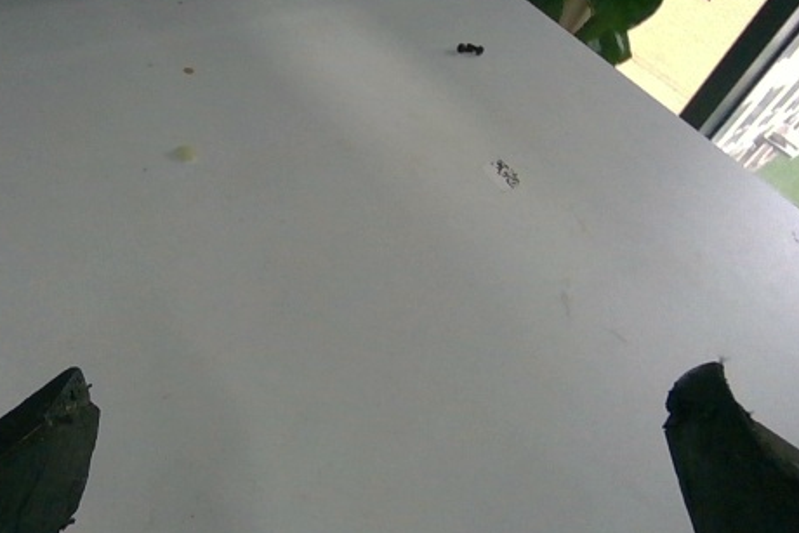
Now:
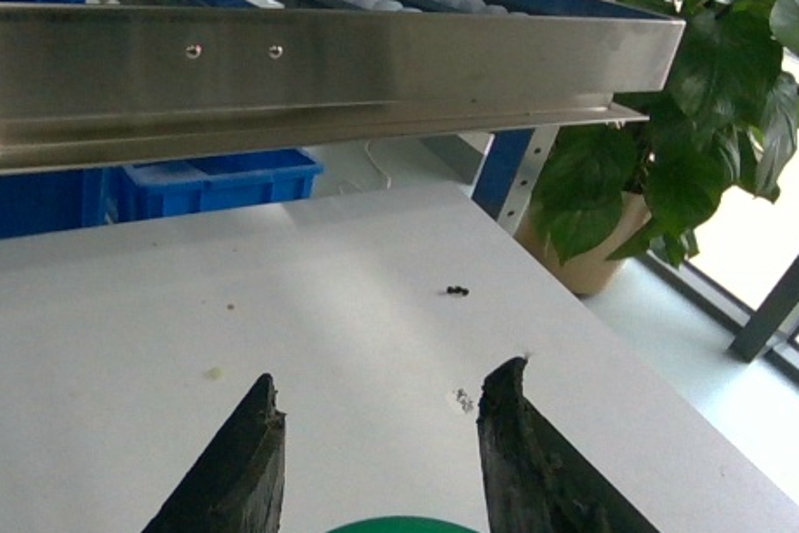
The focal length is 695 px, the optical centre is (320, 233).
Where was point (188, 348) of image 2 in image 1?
[140, 122]
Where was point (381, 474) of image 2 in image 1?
[432, 266]
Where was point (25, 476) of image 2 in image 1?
out of view
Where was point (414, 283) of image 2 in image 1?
[416, 42]
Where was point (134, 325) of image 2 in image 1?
[55, 95]
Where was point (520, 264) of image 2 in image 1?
[532, 22]
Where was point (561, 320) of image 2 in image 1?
[592, 82]
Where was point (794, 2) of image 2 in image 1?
out of view
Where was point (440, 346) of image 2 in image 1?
[465, 112]
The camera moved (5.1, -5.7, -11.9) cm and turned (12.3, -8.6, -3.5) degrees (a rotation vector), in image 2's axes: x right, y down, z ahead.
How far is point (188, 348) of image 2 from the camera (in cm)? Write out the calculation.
In image 1: (140, 122)
Lens distortion: small
Without the rotation = (140, 122) rotated by (-12.3, 8.6, 3.5) degrees = (252, 266)
Parallax in y = 266 - 348 = -82 px
Pixels from centre = 266 - 233 = 33 px
Depth = (focal length * move down - pixels from centre * move ahead) / parallax = (695 * (-5.7) - 33 * (-11.9)) / (-82) = (-3961.5 - (-392.7)) / (-82) = -3568.8 / (-82) = 43.5 cm
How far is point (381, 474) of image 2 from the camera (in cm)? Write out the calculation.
In image 1: (432, 266)
Lens distortion: small
Without the rotation = (432, 266) rotated by (-12.3, 8.6, 3.5) degrees = (542, 435)
Parallax in x = 542 - 381 = 161 px
Pixels from centre = 542 - 320 = 222 px
Depth = (focal length * move right - pixels from centre * move ahead) / parallax = (695 * 5.1 - 222 * (-11.9)) / 161 = (3544.5 - (-2641.8)) / 161 = 6186.3 / 161 = 38.4 cm
